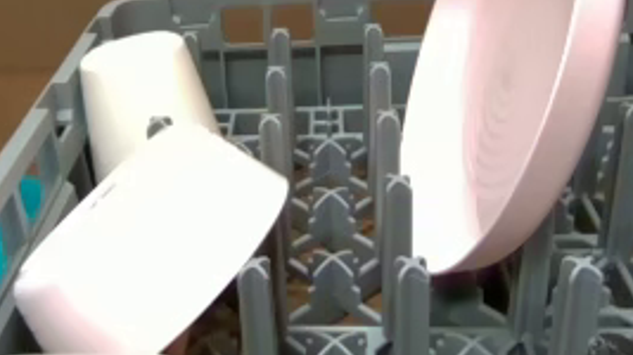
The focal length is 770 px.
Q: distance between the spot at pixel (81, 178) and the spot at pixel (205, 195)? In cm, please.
approx. 13.2 cm
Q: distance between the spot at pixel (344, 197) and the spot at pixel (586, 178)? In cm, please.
approx. 12.1 cm
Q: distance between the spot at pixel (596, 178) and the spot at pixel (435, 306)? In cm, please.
approx. 12.4 cm
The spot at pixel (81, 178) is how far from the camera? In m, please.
approx. 0.388 m
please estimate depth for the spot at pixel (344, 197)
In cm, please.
approx. 39.9 cm
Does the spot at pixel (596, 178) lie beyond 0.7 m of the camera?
nope
